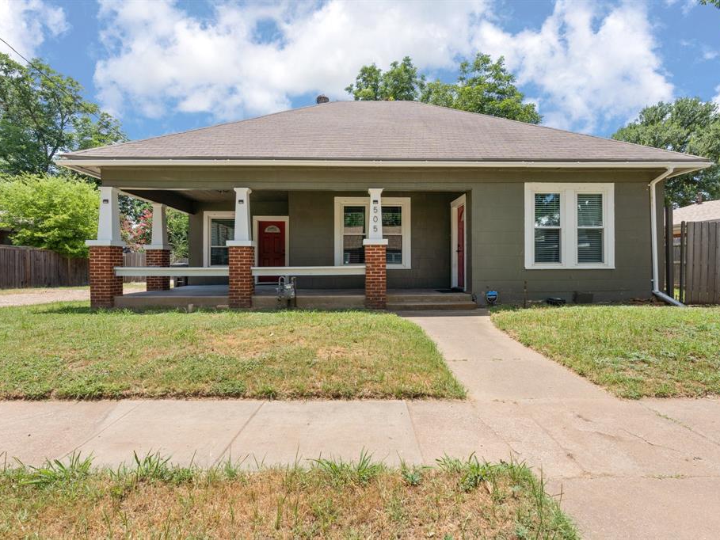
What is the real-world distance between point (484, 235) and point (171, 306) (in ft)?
24.3

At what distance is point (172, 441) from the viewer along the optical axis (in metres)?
2.94

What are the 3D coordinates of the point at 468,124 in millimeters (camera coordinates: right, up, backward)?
(3152, 4226, -11086)

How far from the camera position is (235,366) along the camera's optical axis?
4346mm

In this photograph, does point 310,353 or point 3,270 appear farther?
point 3,270

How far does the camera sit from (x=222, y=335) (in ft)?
18.1

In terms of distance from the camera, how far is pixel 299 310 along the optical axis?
8.03 meters

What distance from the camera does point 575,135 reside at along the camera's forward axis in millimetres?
10303

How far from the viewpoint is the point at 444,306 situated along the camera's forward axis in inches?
347

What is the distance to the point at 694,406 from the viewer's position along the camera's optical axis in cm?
361

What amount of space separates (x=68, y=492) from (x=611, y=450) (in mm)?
3601

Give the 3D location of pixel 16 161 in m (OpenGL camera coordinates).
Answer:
(-26.23, 8.33, -29.46)

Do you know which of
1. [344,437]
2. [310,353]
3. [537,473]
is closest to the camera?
[537,473]

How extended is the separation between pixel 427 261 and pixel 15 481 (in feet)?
31.5

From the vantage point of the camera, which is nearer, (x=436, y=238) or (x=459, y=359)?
(x=459, y=359)

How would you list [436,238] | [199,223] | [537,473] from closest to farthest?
[537,473] → [436,238] → [199,223]

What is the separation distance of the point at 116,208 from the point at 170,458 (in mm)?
8200

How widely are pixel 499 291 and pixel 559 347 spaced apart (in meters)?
3.85

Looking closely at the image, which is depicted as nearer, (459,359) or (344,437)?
(344,437)

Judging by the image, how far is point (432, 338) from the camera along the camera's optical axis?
623 cm

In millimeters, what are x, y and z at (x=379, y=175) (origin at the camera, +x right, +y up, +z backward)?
(442, 2198, -8870)

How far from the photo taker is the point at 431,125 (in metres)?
10.9

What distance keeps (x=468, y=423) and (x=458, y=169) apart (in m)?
6.84
